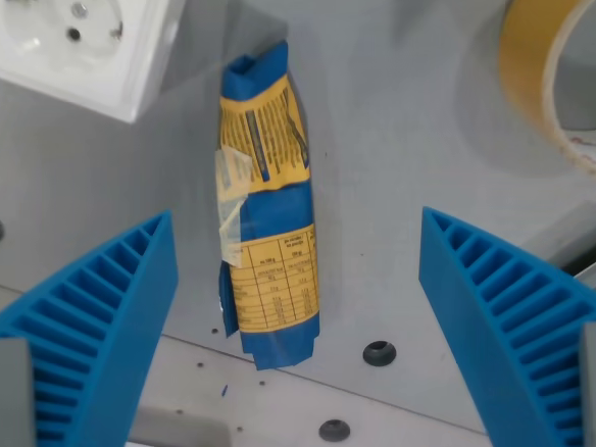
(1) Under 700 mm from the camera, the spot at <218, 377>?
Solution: Yes.
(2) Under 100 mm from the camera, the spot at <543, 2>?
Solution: No.
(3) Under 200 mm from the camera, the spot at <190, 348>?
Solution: No.
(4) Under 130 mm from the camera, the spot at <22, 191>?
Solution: No.
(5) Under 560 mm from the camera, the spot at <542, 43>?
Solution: Yes.
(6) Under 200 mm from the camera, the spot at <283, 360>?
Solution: No.
